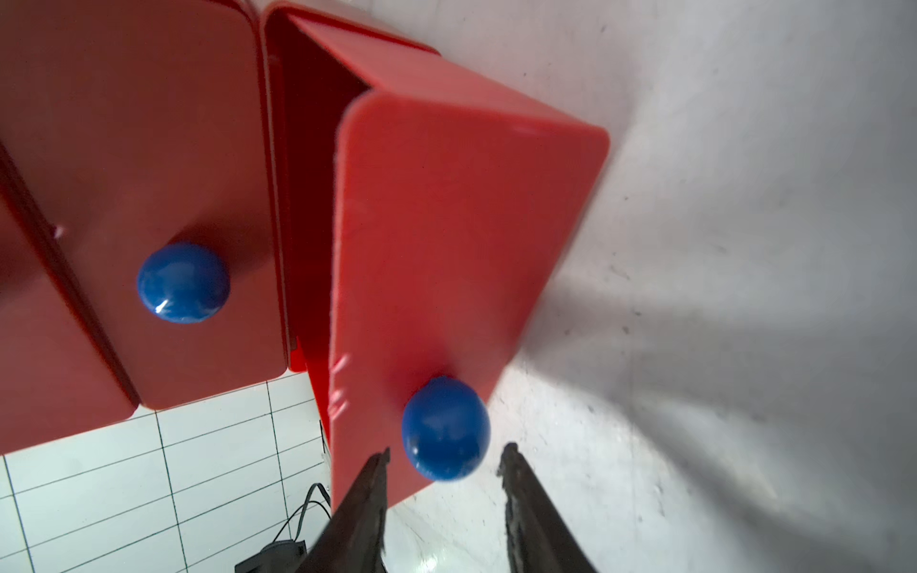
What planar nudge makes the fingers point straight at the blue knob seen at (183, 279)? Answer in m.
Left: 0.103 metres, then up: 0.034 metres
